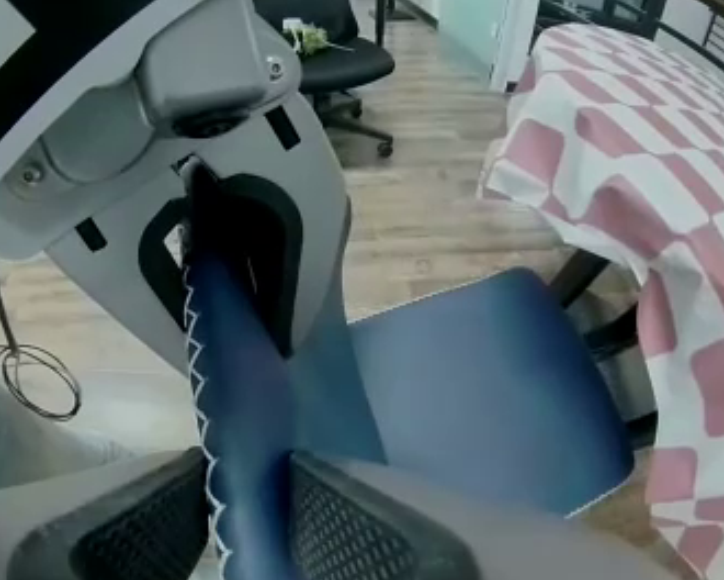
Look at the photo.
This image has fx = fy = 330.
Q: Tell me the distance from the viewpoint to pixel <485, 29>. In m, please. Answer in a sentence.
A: The distance between the lens and pixel <485, 29> is 1.84 m.
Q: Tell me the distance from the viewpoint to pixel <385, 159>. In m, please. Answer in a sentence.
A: The distance between the lens and pixel <385, 159> is 1.49 m.
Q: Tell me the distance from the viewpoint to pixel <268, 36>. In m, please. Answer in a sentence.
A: The distance between the lens and pixel <268, 36> is 0.09 m.
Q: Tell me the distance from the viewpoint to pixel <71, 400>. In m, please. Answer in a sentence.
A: The distance between the lens and pixel <71, 400> is 0.75 m.
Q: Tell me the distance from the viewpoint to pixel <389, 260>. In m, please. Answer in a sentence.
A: The distance between the lens and pixel <389, 260> is 1.17 m.
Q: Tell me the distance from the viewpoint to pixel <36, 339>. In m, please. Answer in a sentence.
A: The distance between the lens and pixel <36, 339> is 0.82 m.
